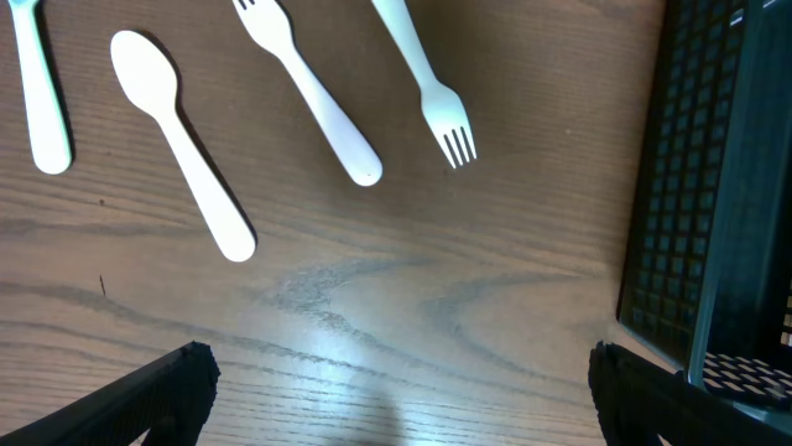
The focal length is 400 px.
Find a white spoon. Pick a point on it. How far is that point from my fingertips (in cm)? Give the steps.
Where the fingertips would meet: pixel (395, 366), depth ≈ 9.5 cm
White spoon: pixel (144, 69), depth ≈ 25.8 cm
Forward = object depth - fingertip depth = 25.8 - 9.5 = 16.3 cm
Right of the fingertips ≈ -16.5 cm
Down from the fingertips ≈ -13.4 cm
Straight-line distance = √(forward² + right² + down²) = √(16.3² + (-16.5)² + (-13.4)²) = 26.8 cm
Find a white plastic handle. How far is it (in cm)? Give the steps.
Position in the image: (229, 228)
Edges: (162, 117), (247, 259)
Span in the image = √((247 - 162)² + (259 - 117)²) = 165 px
Real span ≈ 10.8 cm
Depth = focal length × real span / span in the image = 400 × 10.8 / 165 = 26.2 cm
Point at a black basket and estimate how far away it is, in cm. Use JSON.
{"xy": [708, 264], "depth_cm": 19.7}
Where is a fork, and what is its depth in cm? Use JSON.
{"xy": [443, 113], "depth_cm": 26.3}
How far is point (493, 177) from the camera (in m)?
0.27
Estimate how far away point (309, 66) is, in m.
0.27
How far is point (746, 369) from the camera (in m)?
0.25
